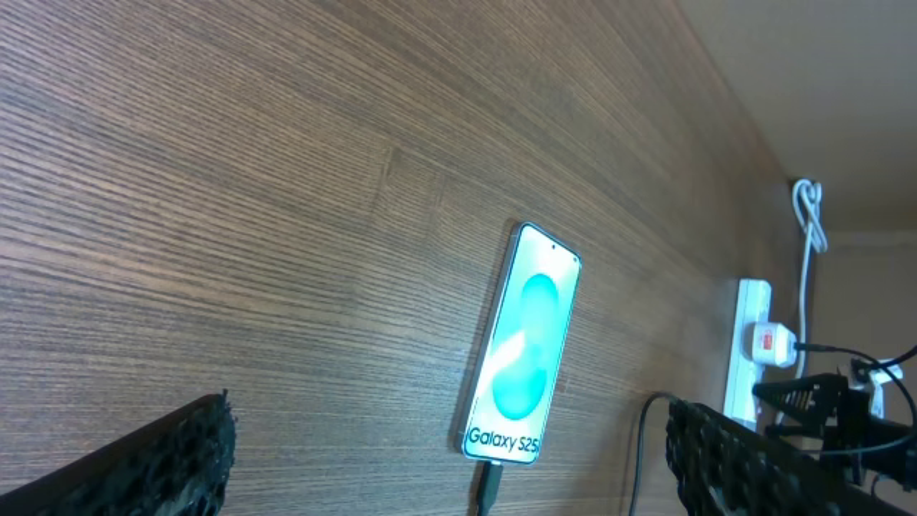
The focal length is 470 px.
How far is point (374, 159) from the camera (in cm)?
23.1
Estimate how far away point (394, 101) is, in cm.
23.9
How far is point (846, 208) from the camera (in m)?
0.80
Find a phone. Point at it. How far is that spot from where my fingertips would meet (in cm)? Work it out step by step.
Where the fingertips would meet: at (455, 423), depth: about 9.5 cm
Phone: at (539, 277), depth: about 30.4 cm
Forward = object depth - fingertip depth = 30.4 - 9.5 = 20.9 cm
Right of the fingertips: about 5.3 cm
Down from the fingertips: about -2.2 cm
Straight-line distance = sqrt(forward^2 + right^2 + down^2) = sqrt(20.9^2 + 5.3^2 + (-2.2)^2) = 21.7 cm
